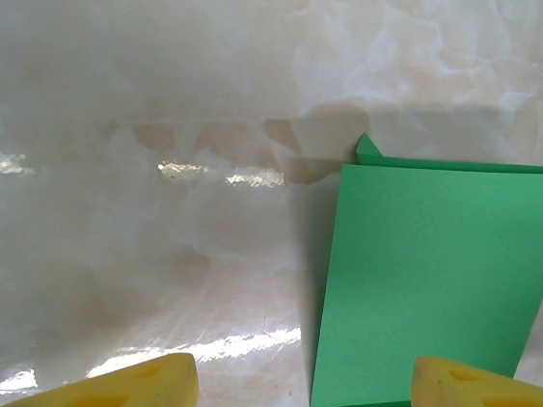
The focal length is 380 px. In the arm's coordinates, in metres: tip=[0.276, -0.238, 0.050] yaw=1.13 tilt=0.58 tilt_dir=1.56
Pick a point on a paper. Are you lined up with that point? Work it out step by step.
Paper: at (444, 280)
Where the gripper would land: (246, 316)
Gap right in the picture ≈ 0.078 m
Gap up in the picture ≈ 0.003 m
Picture right, in the arm's axes = (cos(yaw), sin(yaw)) = (cos(1.13), sin(1.13)) = (0.427, 0.904)
Picture up, in the arm's axes = (-sin(yaw), cos(yaw)) = (-0.904, 0.427)
Move = gap right · picture right + gap up · picture up = 0.078 · (0.427, 0.904) + 0.003 · (-0.904, 0.427) = (0.031, 0.072) m
Goal = tip + move = (0.276, -0.238) + (0.031, 0.072) = (0.307, -0.166) m
Length of the move = √(0.031² + 0.072²) = 0.078 m
Lined up (within 0.02 m)? 0.078 ≥ 0.02, so no
